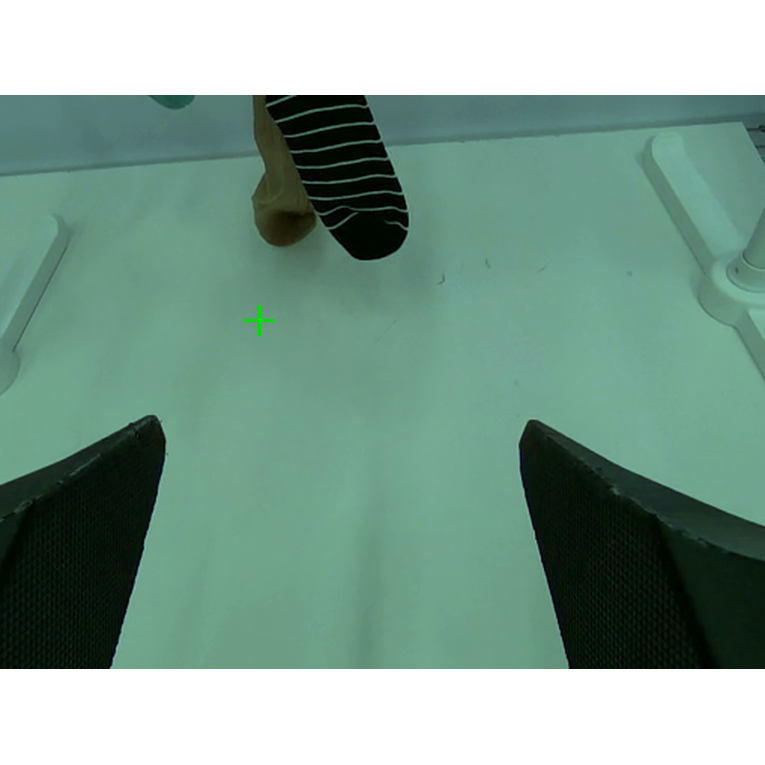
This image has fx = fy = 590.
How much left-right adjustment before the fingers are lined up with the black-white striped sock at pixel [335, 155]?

Left: 0.8 cm.

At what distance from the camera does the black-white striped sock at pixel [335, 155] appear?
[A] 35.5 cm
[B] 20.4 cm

[A] 35.5 cm

